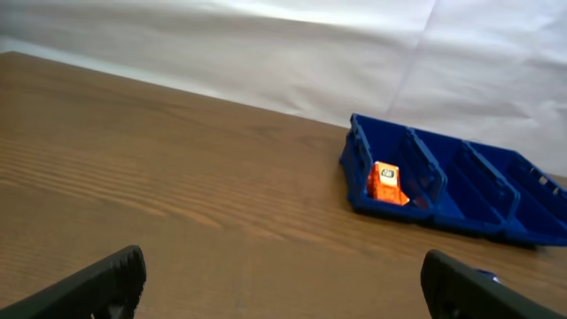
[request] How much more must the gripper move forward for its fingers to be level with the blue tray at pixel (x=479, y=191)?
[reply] 11.7 inches ahead.
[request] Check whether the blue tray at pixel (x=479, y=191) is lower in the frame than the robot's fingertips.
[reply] No.
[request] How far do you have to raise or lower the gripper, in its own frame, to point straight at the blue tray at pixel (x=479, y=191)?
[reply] Move 6.0 inches down.
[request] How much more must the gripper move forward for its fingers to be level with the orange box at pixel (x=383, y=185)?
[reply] 10.6 inches ahead.
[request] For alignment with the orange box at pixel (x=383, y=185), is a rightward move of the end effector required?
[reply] Yes.
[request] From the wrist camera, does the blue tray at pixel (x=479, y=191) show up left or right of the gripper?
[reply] Confirmed: right.
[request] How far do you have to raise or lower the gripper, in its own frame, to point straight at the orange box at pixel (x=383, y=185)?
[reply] Move 5.1 inches down.
